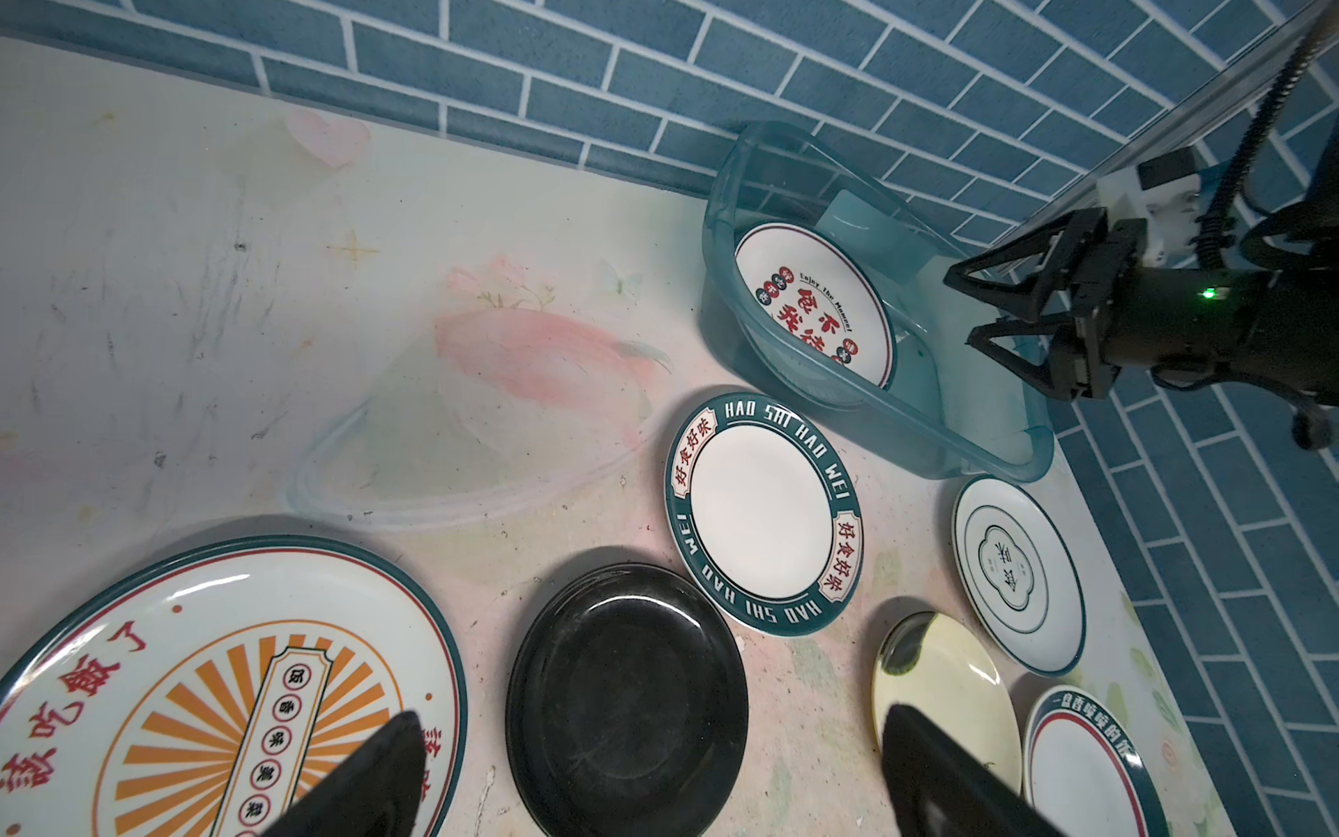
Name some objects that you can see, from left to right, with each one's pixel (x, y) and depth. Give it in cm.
- white plate with teal rim: [210, 690]; 21.9 cm
- black plate: [627, 706]; 28.3 cm
- white plate with teal rim: [763, 510]; 38.0 cm
- white plate with red ring: [812, 289]; 48.3 cm
- white plate with teal rim: [930, 662]; 38.4 cm
- white plate with teal rim: [1019, 575]; 48.2 cm
- white plate with teal rim: [1083, 772]; 42.9 cm

